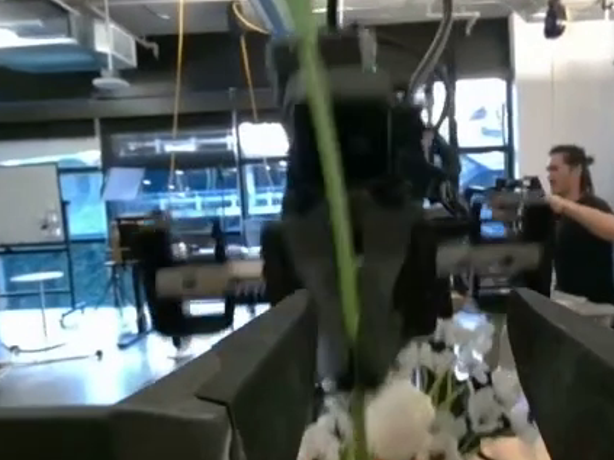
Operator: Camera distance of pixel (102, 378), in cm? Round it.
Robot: Approximately 352 centimetres.
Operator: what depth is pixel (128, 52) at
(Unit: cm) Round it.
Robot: About 442 centimetres from the camera.
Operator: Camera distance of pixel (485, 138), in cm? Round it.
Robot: That's 454 centimetres.
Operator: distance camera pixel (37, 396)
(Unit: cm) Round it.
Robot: Its depth is about 329 centimetres.
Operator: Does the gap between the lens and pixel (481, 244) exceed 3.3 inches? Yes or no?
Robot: yes
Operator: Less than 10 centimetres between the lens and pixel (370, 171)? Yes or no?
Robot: no
